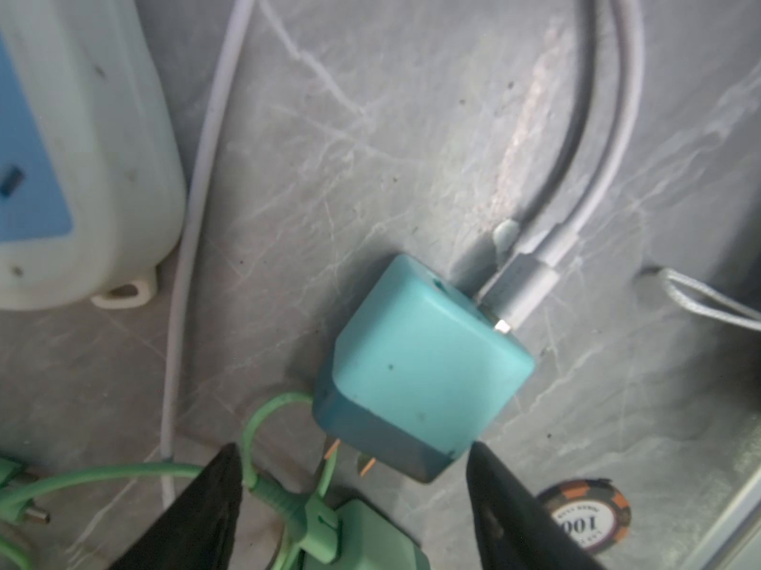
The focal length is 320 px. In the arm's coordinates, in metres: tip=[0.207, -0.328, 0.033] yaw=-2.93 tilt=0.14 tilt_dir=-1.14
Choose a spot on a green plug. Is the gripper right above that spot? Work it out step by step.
Green plug: at (370, 537)
Spot straight below the gripper: (359, 413)
Offset right in the picture ~ 0.004 m
Offset up in the picture ~ -0.039 m
Picture right, in the arm's axes = (cos(yaw), sin(yaw)) = (cos(-2.93), sin(-2.93)) = (-0.978, -0.210)
Picture up, in the arm's axes = (-sin(yaw), cos(yaw)) = (0.210, -0.978)
Move = offset right * picture right + offset up * picture up = 0.004 * (-0.978, -0.210) + (-0.039) * (0.210, -0.978) = (-0.012, 0.037) m
Target = tip + move = (0.207, -0.328) + (-0.012, 0.037) = (0.195, -0.291) m
Distance to move = sqrt((-0.012)**2 + 0.037**2) = 0.039 m
Lined up (within 0.02 m)? 0.039 >= 0.02, so no
